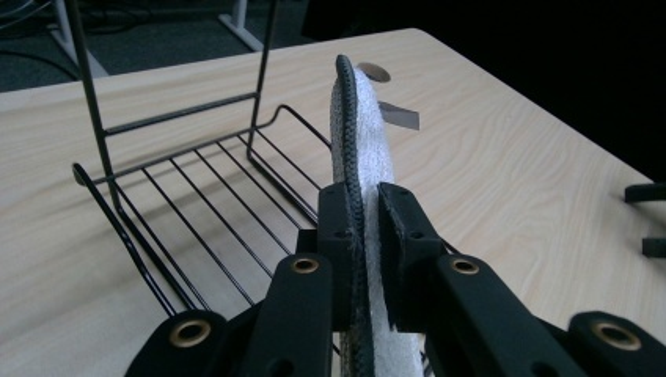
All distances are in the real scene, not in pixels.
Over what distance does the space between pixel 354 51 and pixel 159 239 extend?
38.9 centimetres

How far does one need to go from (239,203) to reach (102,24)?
180.7 centimetres

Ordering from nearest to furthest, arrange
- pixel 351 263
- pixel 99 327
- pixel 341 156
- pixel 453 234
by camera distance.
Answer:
pixel 351 263 → pixel 341 156 → pixel 99 327 → pixel 453 234

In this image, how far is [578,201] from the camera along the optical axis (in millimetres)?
407

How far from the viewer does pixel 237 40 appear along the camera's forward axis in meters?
1.816

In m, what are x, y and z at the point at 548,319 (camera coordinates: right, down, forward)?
(0.174, 0.105, 0.272)

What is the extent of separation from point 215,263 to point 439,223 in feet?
0.631

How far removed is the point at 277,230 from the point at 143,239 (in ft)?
0.284

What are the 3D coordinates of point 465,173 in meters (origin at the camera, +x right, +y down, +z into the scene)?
(0.145, -0.017, 0.373)

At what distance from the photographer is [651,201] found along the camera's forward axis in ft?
1.519

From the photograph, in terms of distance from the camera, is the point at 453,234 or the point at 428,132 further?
the point at 428,132

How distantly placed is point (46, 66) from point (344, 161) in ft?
5.426

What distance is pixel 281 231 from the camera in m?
0.251

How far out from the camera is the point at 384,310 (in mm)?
92

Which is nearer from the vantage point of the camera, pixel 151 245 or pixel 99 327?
pixel 99 327

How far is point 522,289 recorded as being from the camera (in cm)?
28.4

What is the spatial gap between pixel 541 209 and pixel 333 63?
0.999 ft

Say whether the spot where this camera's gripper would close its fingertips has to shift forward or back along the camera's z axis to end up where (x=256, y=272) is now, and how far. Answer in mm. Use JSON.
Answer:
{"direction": "forward", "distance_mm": 110}

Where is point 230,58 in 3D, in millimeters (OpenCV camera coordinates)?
(-116, -146, 382)

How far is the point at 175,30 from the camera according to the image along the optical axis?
5.576ft

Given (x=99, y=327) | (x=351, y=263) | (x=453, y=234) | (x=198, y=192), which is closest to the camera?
(x=351, y=263)

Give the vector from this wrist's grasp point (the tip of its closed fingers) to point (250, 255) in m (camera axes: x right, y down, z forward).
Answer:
(-0.065, 0.037, 0.116)

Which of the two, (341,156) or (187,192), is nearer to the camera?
(341,156)

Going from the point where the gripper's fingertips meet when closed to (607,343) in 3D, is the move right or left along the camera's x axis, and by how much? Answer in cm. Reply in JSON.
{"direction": "right", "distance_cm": 3.3}

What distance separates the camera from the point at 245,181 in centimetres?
27.2

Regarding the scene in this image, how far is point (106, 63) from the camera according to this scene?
1.385 m

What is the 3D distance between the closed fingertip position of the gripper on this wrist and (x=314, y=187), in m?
0.177
